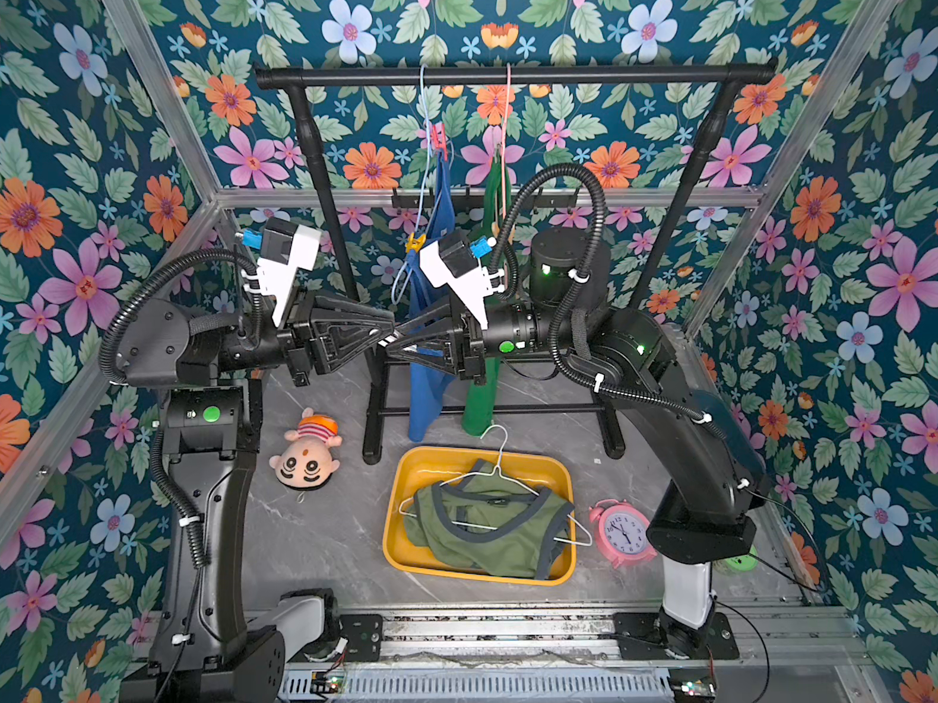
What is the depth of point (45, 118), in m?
0.593
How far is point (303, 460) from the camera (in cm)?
88.2
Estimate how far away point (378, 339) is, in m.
0.440
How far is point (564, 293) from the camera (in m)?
0.393
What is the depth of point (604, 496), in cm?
91.7
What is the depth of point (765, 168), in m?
0.920
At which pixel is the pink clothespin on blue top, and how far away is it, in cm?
(439, 131), 85.7 cm
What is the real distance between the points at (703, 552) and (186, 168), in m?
1.098
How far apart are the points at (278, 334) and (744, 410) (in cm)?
109.4
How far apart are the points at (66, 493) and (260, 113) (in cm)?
72.1
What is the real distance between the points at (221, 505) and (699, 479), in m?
0.462
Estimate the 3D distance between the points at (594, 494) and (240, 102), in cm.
104.2
